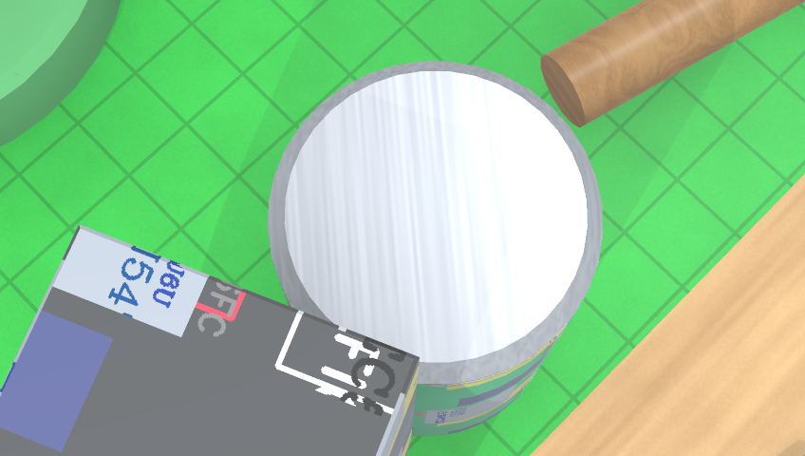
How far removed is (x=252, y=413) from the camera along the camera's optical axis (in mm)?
227

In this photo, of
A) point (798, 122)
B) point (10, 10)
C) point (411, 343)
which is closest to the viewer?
point (411, 343)

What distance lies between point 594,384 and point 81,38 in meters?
0.184

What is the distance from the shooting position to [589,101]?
384 millimetres

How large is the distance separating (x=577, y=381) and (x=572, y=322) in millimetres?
18

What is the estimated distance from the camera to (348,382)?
229 mm

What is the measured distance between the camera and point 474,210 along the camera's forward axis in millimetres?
284

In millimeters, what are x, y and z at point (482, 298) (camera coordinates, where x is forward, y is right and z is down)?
(278, 17, 15)

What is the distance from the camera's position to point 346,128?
0.288 m

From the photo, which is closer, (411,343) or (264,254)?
(411,343)

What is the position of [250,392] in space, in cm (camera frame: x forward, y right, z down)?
(22.8, -2.7, 2.9)

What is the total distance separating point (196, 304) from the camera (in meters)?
0.232

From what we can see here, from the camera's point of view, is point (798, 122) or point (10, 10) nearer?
point (10, 10)

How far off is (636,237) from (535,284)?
125 mm

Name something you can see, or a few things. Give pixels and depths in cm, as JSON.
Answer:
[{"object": "can", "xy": [439, 229], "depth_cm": 28.2}]

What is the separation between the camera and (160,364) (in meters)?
0.229

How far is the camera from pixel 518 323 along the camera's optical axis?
0.909 feet

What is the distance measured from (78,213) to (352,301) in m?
0.150
